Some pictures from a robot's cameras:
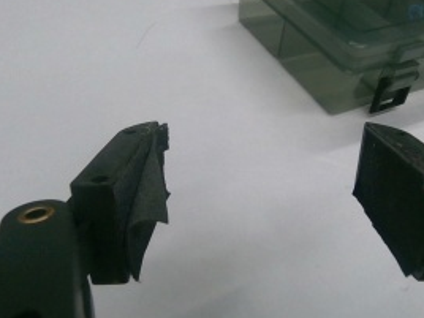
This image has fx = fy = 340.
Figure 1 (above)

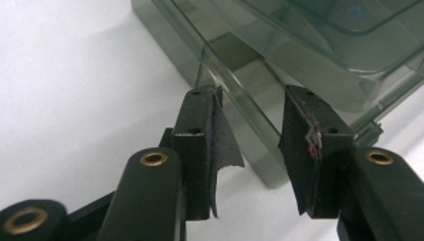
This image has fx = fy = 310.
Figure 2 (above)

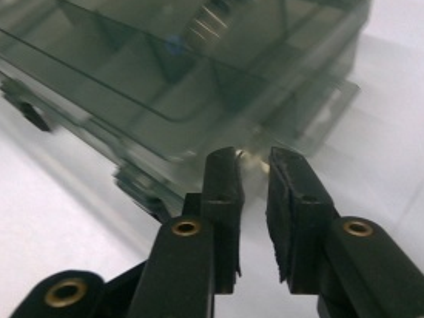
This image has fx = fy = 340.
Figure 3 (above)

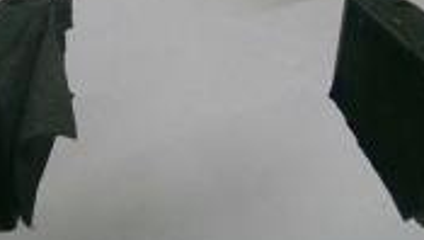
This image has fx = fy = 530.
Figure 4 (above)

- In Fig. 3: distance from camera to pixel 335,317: 0.06 m
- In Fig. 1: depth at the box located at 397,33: 0.23 m
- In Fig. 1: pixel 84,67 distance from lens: 0.29 m
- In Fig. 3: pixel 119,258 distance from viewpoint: 0.17 m
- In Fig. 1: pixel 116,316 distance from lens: 0.15 m
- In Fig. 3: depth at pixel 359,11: 0.15 m
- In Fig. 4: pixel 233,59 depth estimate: 0.24 m
